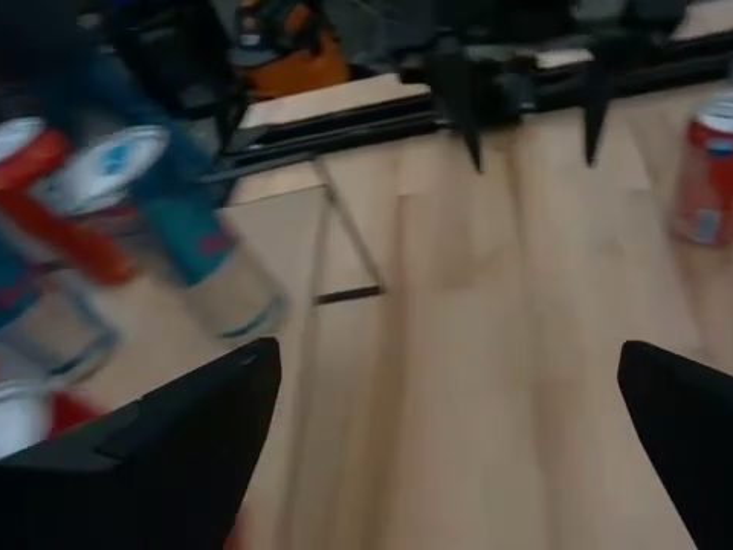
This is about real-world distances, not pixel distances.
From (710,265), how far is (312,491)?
0.392 metres

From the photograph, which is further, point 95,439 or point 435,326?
point 435,326

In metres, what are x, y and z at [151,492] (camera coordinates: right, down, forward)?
(-0.027, 0.028, 0.065)

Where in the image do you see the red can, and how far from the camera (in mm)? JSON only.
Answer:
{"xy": [720, 168], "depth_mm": 357}

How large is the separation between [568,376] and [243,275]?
26.8 centimetres

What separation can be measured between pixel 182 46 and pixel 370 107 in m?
2.398

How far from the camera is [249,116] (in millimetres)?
842

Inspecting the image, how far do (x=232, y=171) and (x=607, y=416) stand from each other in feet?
1.930

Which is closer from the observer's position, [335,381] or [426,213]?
[335,381]

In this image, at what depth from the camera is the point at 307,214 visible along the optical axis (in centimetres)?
39.2

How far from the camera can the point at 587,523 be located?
12.60 inches

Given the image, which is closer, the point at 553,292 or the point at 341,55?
the point at 553,292

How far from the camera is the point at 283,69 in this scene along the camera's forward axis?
7.063 feet

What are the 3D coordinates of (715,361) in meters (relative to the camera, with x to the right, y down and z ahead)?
(0.269, 0.067, 0.357)

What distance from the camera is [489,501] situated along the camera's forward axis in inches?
13.80

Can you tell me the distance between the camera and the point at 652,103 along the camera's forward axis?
564 millimetres

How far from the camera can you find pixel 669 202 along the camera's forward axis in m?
0.464

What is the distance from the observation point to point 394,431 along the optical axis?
0.411 meters
